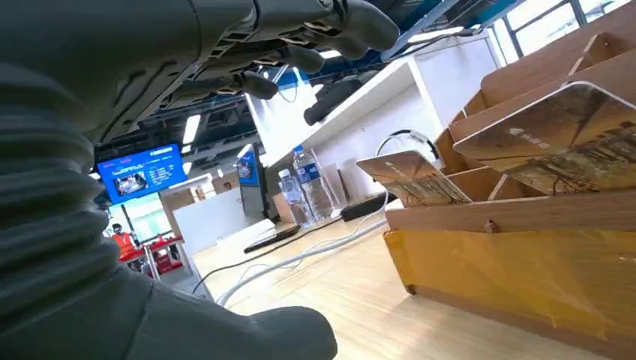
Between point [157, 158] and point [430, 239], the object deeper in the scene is point [157, 158].
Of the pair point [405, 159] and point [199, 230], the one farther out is point [199, 230].
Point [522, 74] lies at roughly 0.273 m from the camera.
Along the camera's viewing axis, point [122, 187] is 4.874 m out.
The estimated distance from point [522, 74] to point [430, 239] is 0.174 m.
